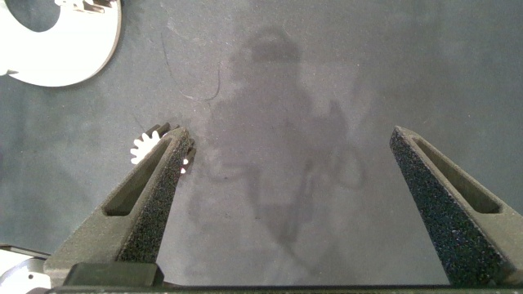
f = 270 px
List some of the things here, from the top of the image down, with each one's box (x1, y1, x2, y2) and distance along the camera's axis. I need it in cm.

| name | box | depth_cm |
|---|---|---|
| white metallic part | [0, 0, 121, 87] | 22.2 |
| white plastic gear | [130, 131, 160, 165] | 22.8 |

